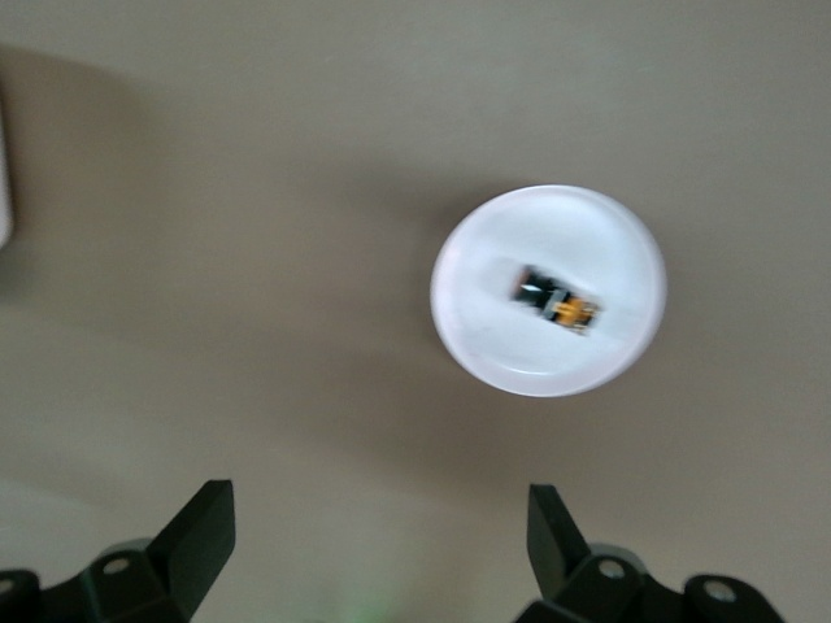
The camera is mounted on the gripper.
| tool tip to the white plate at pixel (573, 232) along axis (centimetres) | 26 |
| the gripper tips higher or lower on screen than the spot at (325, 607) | higher |
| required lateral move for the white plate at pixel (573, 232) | right |
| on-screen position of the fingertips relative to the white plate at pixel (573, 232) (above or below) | below |
